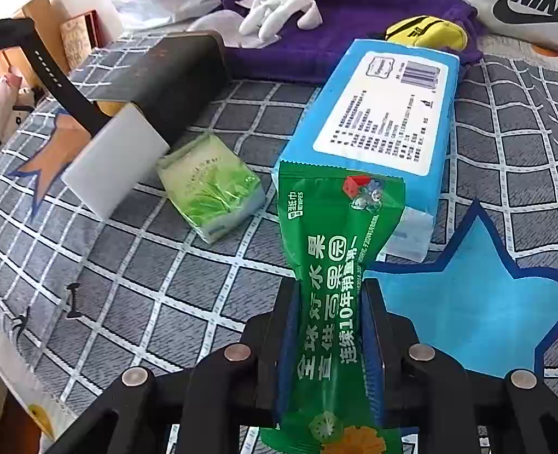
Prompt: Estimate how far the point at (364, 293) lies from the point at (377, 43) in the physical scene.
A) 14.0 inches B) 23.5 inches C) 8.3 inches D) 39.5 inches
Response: C

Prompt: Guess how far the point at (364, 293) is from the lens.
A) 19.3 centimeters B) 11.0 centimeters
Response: B

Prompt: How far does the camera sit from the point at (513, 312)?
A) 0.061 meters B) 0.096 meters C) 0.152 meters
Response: C

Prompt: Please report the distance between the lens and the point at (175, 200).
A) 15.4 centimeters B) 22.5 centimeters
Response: B

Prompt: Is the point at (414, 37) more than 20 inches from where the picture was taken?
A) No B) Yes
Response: A

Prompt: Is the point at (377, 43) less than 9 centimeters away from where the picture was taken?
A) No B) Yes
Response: A

